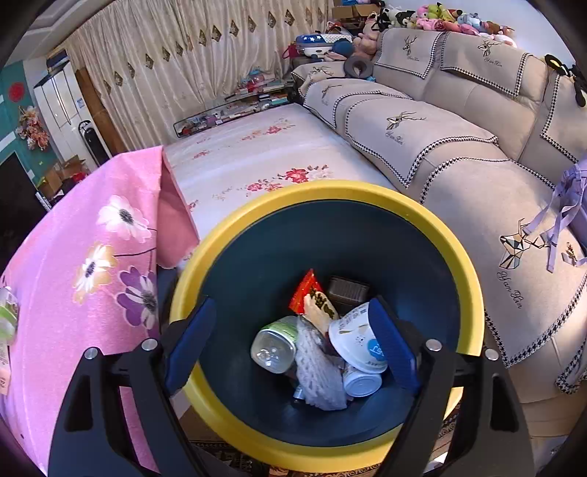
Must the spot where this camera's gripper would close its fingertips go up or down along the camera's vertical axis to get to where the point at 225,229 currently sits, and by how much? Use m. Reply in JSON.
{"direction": "up", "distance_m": 0.047}

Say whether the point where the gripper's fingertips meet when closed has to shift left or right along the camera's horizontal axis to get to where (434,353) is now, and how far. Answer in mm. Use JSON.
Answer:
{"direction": "right", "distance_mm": 52}

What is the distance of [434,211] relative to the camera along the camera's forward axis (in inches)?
23.70

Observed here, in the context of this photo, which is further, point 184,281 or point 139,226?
point 139,226

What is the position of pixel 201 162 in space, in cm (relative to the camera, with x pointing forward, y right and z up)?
(142.0, -62.3, 54.2)

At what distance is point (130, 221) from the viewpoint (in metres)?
0.202

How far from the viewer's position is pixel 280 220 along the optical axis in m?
0.222

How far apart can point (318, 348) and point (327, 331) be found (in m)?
0.030

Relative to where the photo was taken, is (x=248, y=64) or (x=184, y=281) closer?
(x=184, y=281)

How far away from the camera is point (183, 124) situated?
6.652ft

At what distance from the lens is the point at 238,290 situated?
22.6cm

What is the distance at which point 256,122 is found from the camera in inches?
68.75

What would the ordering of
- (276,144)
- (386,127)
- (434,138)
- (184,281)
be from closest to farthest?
(184,281), (434,138), (386,127), (276,144)

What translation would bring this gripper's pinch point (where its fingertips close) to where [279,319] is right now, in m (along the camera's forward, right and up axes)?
(0.148, -0.016, -0.065)

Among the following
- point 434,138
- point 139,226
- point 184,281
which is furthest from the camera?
point 434,138

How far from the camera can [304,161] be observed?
115.9 centimetres

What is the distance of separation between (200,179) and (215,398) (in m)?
1.324

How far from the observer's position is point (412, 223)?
0.584 ft

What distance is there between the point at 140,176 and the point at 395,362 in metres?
0.359

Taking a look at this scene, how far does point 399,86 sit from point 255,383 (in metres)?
1.761

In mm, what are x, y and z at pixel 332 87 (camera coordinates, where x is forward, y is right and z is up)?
(1194, 269, 982)

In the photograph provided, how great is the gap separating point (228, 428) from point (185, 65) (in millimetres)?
2861

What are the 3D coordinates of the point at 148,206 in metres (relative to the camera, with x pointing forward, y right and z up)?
(0.251, -0.187, 0.045)

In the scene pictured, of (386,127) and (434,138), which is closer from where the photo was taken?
(434,138)

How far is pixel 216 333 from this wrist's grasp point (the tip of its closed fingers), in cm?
10.3

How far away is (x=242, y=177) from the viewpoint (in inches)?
45.86

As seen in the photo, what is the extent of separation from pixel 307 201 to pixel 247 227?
0.205ft
